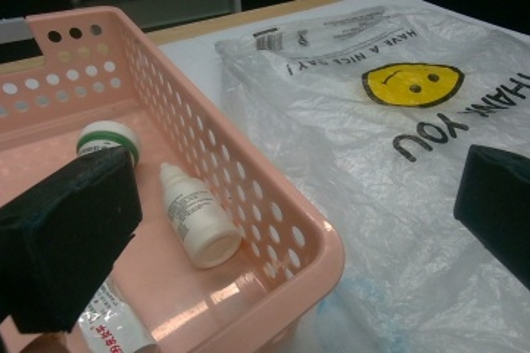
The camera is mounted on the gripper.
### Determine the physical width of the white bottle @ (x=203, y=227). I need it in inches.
1.1 in

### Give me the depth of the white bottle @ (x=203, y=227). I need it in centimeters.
17.2 cm

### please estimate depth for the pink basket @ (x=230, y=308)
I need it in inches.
6.8 in

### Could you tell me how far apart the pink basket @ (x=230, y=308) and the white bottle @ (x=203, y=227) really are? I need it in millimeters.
46 mm

